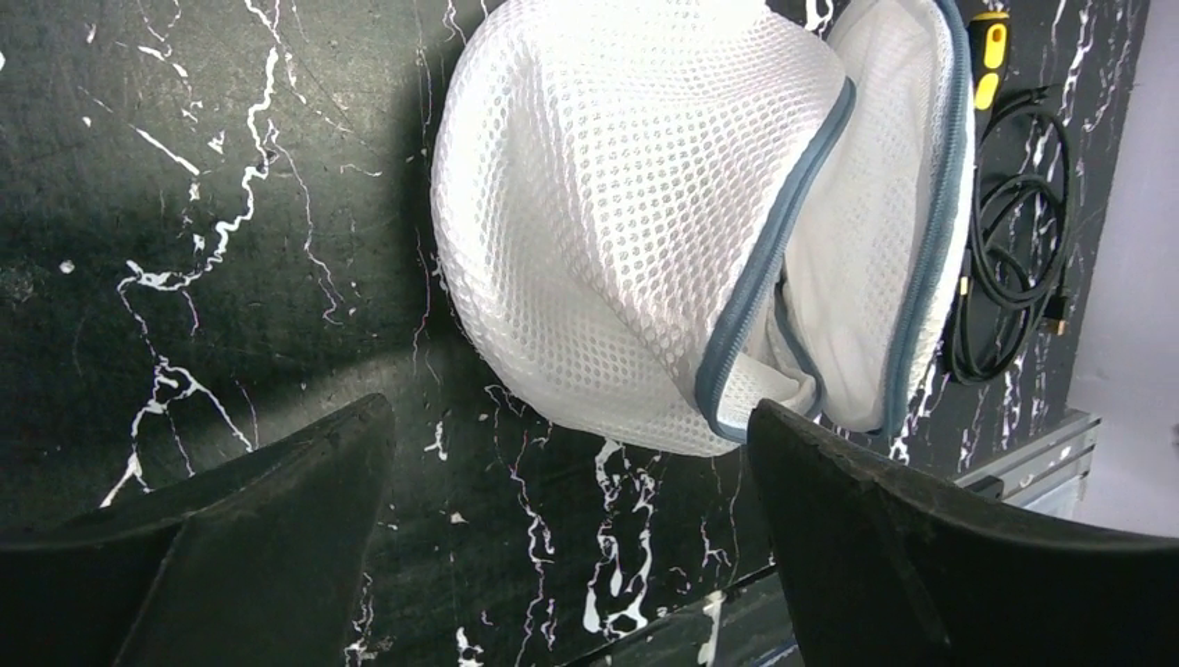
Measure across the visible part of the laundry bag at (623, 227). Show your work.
Actual span ≈ 14.4 cm
Edge pixels: (435, 227), (966, 227)
Span in the image = 966 − 435 = 531 px
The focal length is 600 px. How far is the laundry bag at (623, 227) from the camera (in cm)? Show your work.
Distance = focal length × actual span / span in the image = 600 × 14.4 / 531 = 16.3 cm
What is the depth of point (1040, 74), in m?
0.405
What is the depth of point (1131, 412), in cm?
57.4
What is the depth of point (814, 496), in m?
0.110
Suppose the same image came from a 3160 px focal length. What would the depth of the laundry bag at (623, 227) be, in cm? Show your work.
Distance = focal length × actual span / span in the image = 3160 × 14.4 / 531 = 85.7 cm
